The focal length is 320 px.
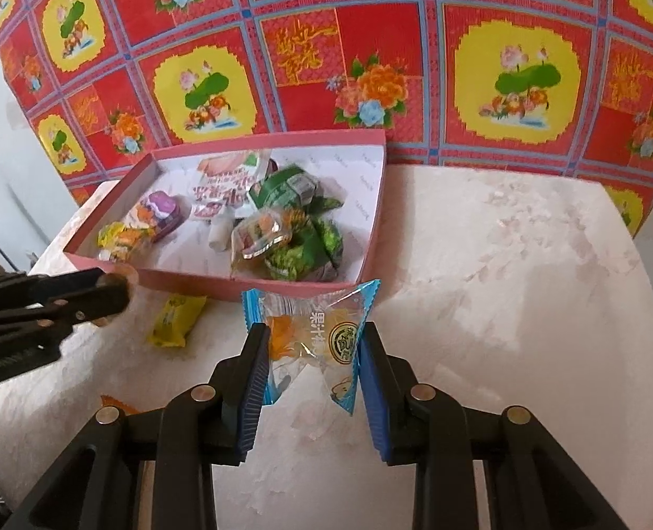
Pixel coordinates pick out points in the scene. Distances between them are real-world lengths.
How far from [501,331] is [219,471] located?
6.72 inches

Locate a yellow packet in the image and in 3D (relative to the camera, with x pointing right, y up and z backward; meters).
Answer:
(174, 318), at (-0.097, -0.036, -0.190)

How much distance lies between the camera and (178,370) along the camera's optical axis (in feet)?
0.587

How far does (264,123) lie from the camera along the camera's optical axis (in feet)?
0.947

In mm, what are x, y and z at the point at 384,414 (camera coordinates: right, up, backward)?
(15, -37, -73)

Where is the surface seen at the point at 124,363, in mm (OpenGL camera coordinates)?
(-138, -70, -185)

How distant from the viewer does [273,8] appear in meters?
0.197

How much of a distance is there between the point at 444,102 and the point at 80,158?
0.486m

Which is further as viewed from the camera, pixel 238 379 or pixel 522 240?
pixel 522 240

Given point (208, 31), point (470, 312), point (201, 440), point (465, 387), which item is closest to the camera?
point (201, 440)

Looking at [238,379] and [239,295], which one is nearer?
[238,379]

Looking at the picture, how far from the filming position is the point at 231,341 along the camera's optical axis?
0.189 metres

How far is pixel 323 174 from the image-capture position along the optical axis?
28.5cm

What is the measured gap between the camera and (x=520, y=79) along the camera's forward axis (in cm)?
19.4

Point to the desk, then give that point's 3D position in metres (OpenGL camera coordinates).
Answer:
[525, 290], at (0.124, -0.017, -0.175)

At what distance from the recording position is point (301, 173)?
0.232 m

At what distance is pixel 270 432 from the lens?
0.488 ft

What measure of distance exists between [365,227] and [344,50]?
146 mm

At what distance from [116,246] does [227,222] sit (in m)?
0.104

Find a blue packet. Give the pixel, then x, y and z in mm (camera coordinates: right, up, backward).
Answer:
[314, 343], at (-4, -29, -118)
